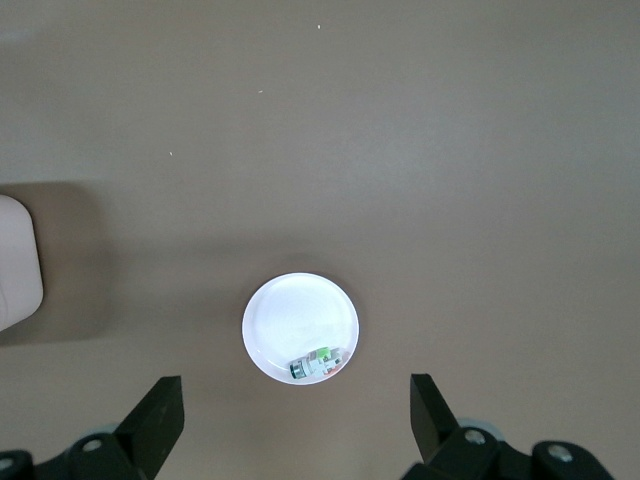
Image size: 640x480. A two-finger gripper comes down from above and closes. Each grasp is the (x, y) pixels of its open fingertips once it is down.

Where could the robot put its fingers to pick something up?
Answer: [[286, 346], [299, 302]]

